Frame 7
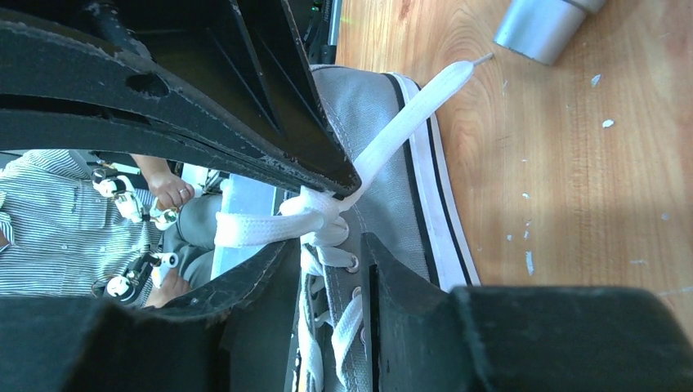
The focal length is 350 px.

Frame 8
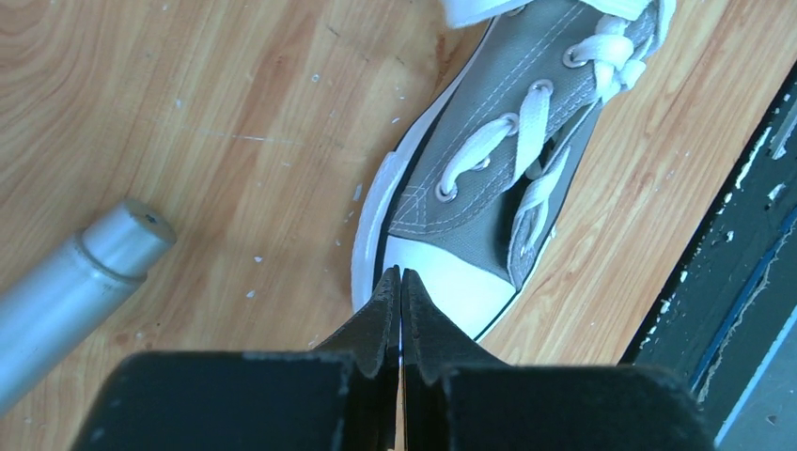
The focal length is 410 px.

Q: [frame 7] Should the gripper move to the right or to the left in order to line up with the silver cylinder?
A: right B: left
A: A: right
